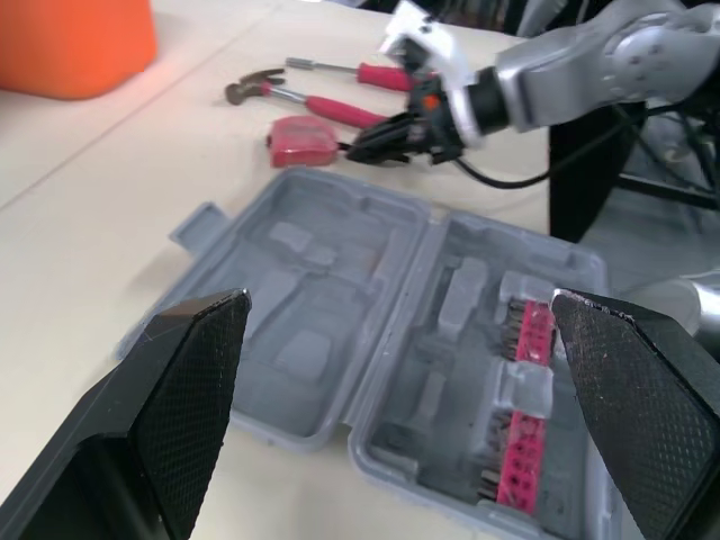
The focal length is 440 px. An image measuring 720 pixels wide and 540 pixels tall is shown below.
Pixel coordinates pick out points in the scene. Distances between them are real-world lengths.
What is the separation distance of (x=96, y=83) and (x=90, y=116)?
0.035 metres

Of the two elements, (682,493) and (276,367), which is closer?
(682,493)

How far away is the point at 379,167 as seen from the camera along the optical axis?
1.247 ft

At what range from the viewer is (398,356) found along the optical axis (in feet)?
0.775

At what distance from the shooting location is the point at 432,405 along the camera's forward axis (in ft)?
0.750

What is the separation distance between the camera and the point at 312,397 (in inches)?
8.82

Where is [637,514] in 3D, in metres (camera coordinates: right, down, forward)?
(0.045, 0.040, 0.071)

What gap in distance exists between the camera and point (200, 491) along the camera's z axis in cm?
7.4

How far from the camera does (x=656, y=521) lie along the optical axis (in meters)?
0.066

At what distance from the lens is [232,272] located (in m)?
0.276

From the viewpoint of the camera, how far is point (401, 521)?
0.192 m

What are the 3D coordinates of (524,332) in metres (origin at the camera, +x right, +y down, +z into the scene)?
(0.095, 0.038, 0.258)

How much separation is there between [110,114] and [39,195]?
122mm

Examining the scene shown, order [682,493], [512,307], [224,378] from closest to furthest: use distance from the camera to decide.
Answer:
[682,493]
[224,378]
[512,307]

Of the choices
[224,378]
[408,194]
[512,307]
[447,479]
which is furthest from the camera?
[408,194]

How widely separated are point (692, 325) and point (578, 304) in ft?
1.108

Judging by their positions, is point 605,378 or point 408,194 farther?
point 408,194

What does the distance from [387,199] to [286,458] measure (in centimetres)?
19.1

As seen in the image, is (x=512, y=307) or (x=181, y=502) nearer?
(x=181, y=502)

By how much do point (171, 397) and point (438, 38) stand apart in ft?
1.008

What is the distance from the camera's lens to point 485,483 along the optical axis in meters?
0.203

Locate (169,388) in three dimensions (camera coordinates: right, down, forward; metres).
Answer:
(-0.028, 0.018, 0.063)

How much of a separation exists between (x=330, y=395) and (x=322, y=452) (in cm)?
2.9
